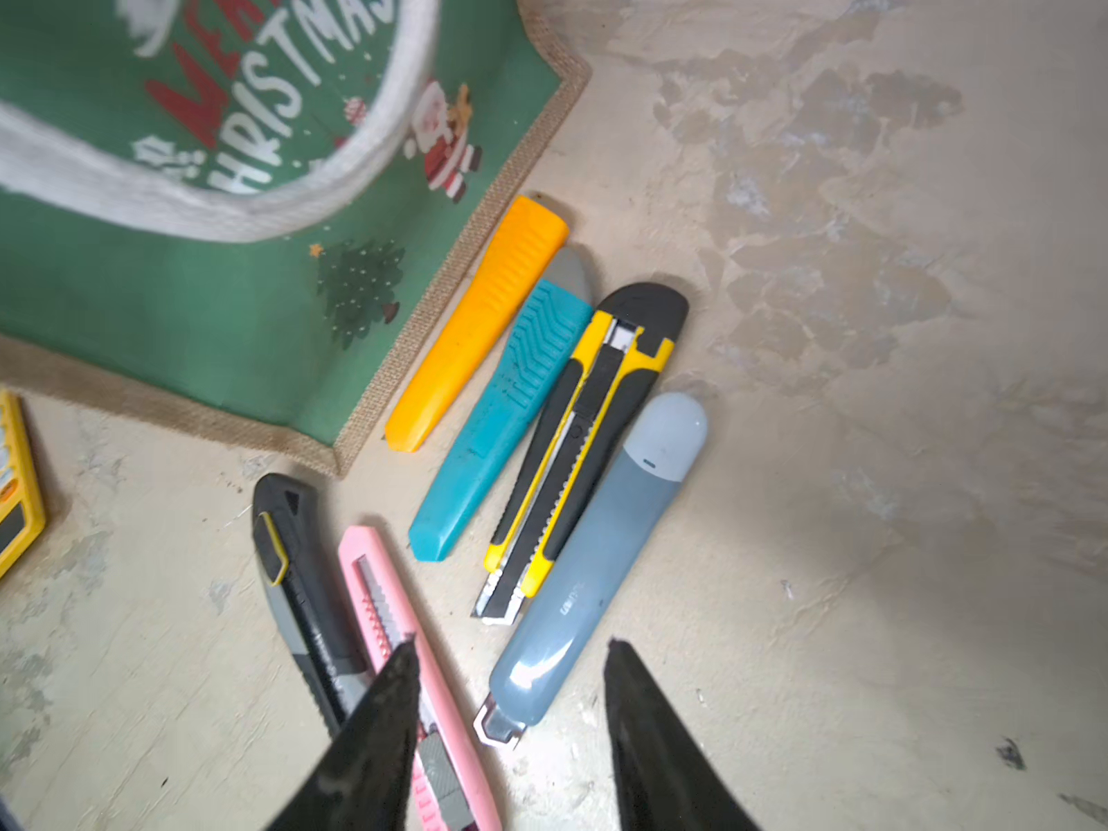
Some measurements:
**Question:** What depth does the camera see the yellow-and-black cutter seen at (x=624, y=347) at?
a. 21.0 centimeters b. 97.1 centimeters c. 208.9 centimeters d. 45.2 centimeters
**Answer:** a

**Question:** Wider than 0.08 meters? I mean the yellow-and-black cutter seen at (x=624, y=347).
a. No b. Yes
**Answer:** a

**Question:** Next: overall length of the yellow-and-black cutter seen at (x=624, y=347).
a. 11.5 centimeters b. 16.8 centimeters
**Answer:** b

